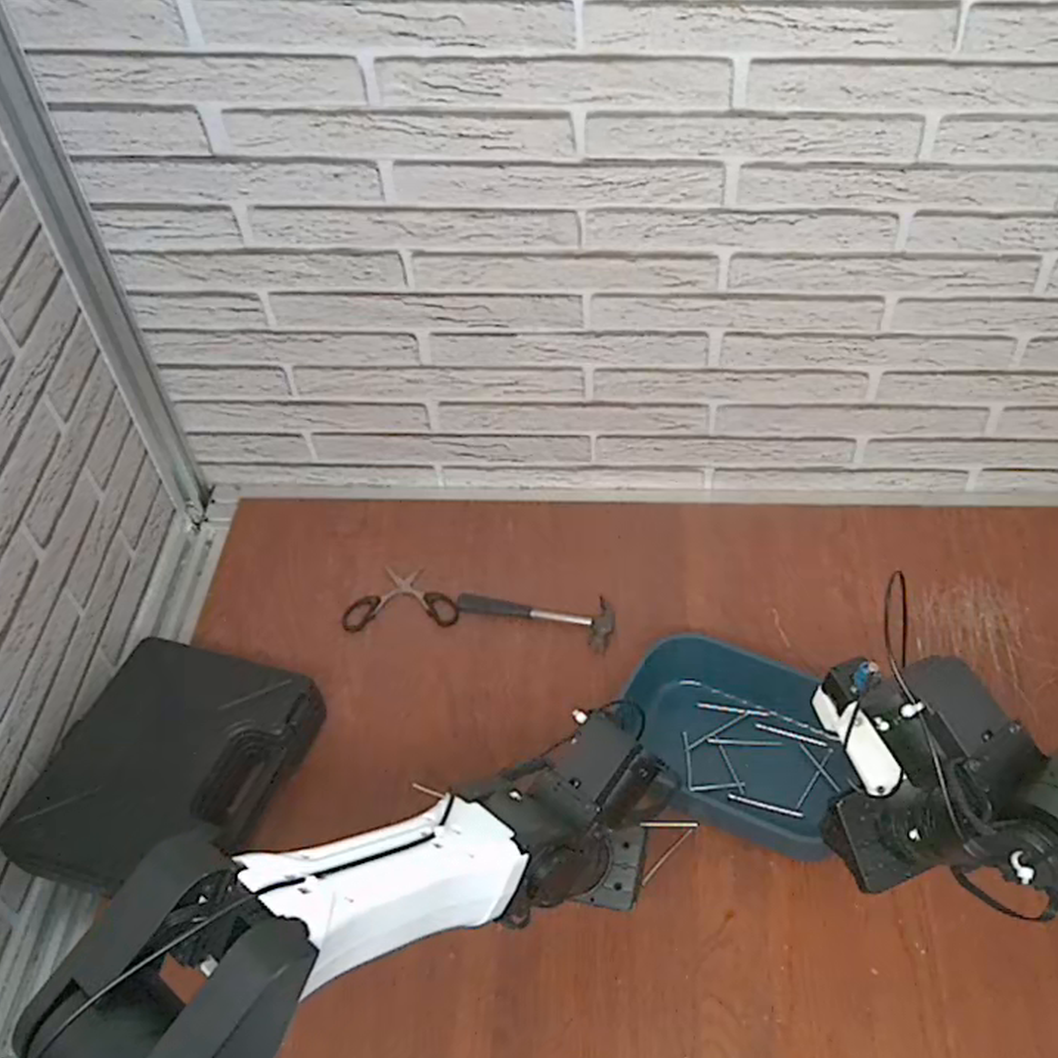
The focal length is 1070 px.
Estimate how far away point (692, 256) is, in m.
1.034
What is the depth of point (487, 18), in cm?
86.1
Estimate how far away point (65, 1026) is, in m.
0.462
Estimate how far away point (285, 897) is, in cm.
49.0
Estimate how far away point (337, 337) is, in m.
1.112
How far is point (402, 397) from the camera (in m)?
1.167
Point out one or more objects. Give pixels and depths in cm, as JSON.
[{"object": "black-handled scissors", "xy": [360, 614], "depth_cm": 112.0}, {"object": "teal plastic storage box", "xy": [750, 744], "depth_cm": 102.2}, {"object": "black plastic tool case", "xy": [176, 731], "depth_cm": 96.5}, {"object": "small black-handled hammer", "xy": [601, 624], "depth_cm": 110.3}]
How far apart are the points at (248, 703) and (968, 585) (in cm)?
74.5
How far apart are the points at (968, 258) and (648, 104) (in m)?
0.347
